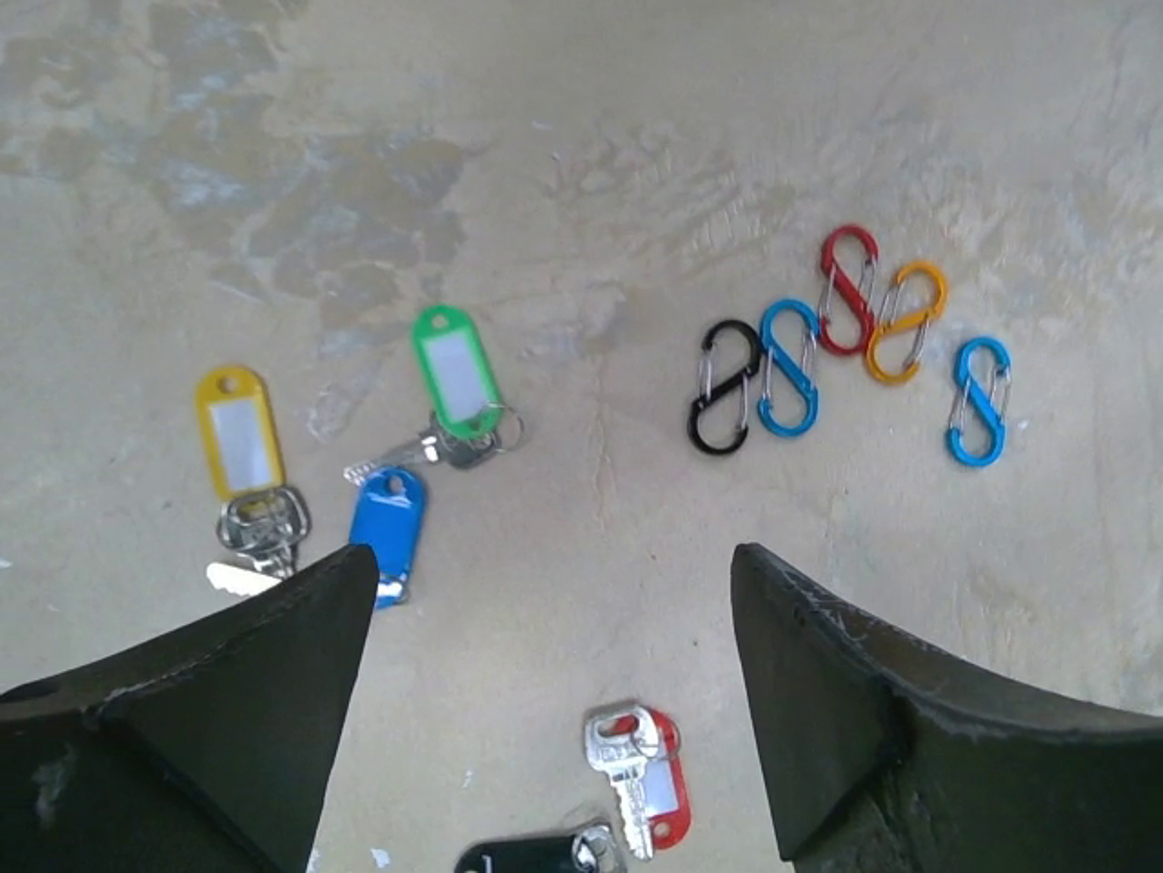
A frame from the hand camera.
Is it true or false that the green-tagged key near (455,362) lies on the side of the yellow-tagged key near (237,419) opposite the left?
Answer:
true
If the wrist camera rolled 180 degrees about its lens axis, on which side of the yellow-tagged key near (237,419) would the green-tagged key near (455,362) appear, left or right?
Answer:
left
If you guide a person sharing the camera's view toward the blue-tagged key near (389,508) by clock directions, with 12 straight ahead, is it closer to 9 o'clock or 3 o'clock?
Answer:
9 o'clock
